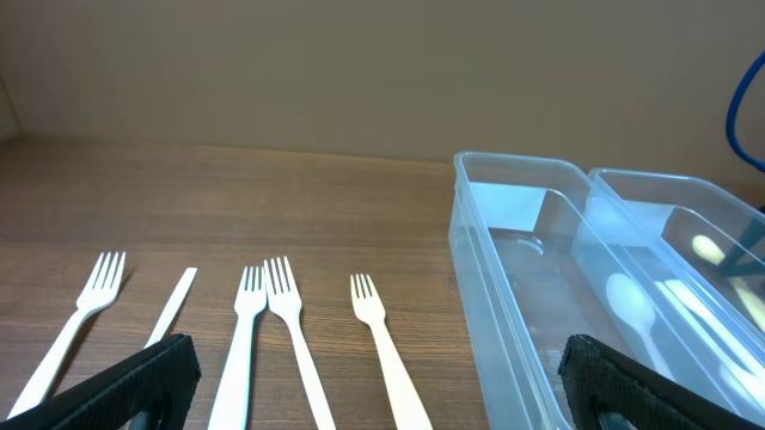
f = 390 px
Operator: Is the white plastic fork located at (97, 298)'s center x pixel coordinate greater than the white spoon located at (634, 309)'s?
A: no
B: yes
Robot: A: no
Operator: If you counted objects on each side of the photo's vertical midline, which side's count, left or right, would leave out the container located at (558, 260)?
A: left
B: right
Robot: A: left
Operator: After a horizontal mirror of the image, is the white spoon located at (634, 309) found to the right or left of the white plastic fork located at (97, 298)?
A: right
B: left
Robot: B: left
